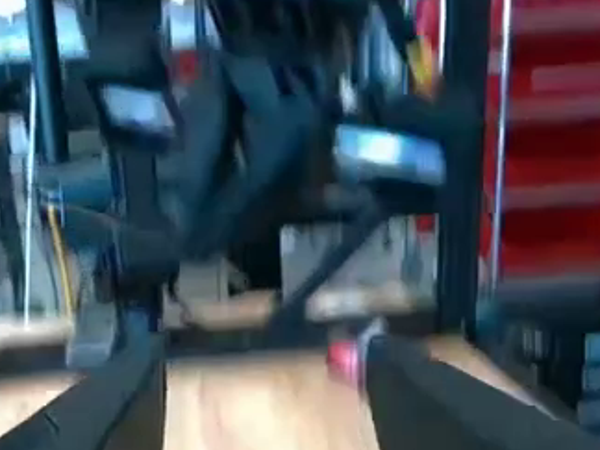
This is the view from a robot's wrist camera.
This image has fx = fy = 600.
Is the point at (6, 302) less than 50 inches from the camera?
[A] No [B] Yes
[A]
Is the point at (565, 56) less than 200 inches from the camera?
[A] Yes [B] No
[A]
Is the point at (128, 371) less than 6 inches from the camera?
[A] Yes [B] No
[A]
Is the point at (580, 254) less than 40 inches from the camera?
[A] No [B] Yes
[A]
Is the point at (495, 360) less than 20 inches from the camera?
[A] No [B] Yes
[A]
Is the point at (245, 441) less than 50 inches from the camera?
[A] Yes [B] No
[A]
